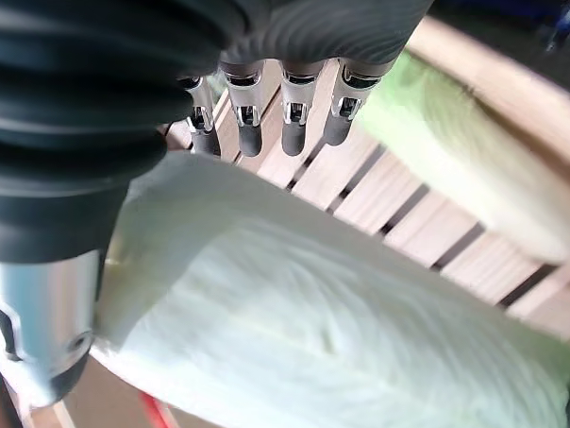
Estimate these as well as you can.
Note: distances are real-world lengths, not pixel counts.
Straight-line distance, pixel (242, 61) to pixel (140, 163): 0.05 m.
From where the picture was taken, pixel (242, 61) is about 0.09 m away.
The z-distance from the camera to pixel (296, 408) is 0.10 m.
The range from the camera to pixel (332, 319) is 0.10 m.
